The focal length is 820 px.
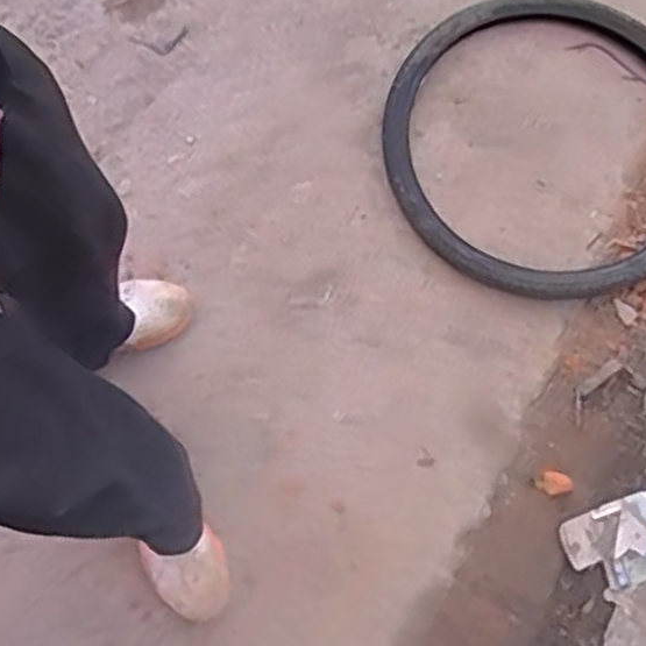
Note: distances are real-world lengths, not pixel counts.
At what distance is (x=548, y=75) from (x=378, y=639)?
1.004 meters

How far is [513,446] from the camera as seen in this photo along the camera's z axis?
1.302m

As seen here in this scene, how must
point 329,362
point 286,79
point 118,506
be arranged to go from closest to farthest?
1. point 118,506
2. point 329,362
3. point 286,79

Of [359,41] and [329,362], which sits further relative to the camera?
[359,41]

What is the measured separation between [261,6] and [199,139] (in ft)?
0.926

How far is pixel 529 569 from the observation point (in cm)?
126.0

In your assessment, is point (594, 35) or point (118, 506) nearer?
point (118, 506)

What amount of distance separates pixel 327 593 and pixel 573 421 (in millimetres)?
473

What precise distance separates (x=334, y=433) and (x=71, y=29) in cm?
86.3

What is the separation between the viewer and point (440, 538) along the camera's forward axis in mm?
1262

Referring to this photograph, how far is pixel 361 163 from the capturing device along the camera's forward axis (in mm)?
1434

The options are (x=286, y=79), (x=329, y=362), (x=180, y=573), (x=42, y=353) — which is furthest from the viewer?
(x=286, y=79)

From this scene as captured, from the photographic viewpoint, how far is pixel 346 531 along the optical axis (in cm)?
127.9

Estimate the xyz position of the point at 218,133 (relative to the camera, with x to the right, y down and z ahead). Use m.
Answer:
(-0.185, -0.336, 1.445)

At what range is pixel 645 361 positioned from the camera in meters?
1.337

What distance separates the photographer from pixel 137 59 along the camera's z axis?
1475 mm

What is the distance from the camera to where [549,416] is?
131.7 cm

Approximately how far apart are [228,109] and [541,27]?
0.593 metres

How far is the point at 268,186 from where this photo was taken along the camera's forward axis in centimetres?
142.7

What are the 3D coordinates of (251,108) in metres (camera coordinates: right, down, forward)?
(-0.127, -0.385, 1.460)

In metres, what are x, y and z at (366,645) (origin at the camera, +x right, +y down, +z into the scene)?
(0.065, 0.479, 1.236)

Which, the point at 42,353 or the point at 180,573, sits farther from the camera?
the point at 180,573

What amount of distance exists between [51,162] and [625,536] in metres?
1.009
